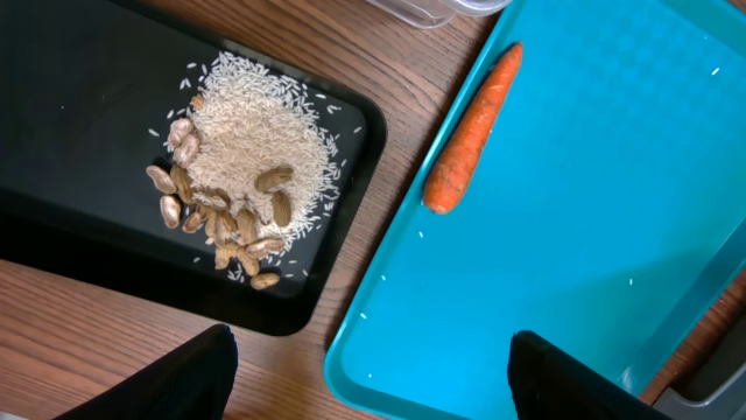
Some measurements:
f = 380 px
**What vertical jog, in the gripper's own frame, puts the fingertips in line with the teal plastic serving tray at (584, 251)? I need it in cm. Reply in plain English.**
The up/down offset of the teal plastic serving tray at (584, 251) from the tool axis, in the tool frame, is 10.2 cm down.

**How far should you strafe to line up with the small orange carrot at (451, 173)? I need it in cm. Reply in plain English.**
Seen from the wrist camera, the small orange carrot at (451, 173) is offset from the fingertips by 5.5 cm right.

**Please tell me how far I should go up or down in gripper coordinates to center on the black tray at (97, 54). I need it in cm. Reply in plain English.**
The TCP, moving up or down in the end effector's frame to center on the black tray at (97, 54), needs to go 5.6 cm up.

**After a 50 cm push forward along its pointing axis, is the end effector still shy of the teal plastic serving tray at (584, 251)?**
no

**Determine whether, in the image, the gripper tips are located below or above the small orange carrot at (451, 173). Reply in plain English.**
The gripper tips appear below the small orange carrot at (451, 173) in the image.

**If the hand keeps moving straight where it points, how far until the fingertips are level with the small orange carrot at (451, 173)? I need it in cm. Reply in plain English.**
Ignoring sideways offset, the small orange carrot at (451, 173) is ahead of the fingertips along the approach axis by 18.1 cm.

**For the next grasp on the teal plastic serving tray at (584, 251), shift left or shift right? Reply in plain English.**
The teal plastic serving tray at (584, 251) is positioned to the gripper's right.

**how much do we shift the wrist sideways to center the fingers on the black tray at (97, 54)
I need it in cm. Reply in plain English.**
Centering the tool tip on the black tray at (97, 54) calls for a sideways translation of 18.1 cm left.

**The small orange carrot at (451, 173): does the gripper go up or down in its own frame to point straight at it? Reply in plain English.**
In the gripper frame, the vertical direction toward the small orange carrot at (451, 173) is down.

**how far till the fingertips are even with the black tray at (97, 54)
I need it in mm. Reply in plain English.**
Measured along the approach axis, the fingertips are short of the black tray at (97, 54) by 194 mm.

